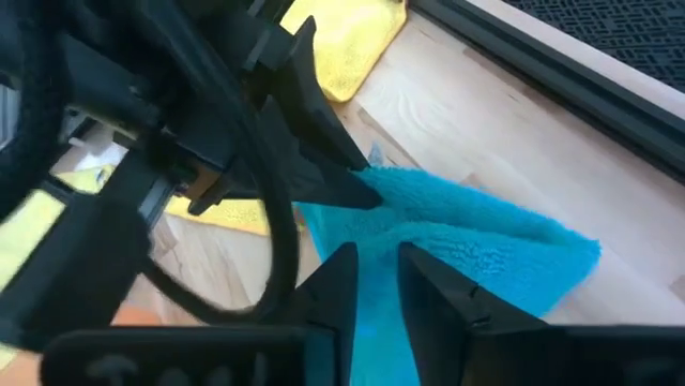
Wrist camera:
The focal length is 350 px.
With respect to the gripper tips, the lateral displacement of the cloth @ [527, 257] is 7.1 cm to the right.
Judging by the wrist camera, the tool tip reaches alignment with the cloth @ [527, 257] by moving down.
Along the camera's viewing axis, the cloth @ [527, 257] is 15.4 cm out.
